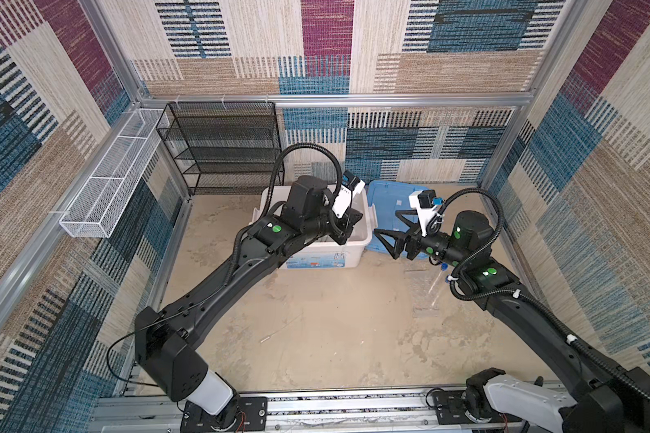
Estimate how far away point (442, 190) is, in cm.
125.2
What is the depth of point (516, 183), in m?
1.088
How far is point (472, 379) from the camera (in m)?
0.678
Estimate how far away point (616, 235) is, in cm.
71.1
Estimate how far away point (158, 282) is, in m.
1.025
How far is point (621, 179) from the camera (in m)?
0.697
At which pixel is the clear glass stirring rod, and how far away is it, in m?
(268, 337), 0.861 m
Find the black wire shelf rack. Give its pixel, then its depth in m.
(214, 146), 1.117 m
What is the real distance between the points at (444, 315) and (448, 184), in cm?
59.8
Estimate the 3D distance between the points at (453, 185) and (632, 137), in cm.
62.8
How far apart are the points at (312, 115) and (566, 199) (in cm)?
78.8
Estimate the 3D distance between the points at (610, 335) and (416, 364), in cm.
45.5
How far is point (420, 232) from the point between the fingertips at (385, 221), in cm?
10.5
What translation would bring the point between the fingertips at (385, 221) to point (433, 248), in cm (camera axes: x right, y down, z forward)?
8.2, 5.5, -9.0
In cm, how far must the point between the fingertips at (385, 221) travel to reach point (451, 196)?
16.9
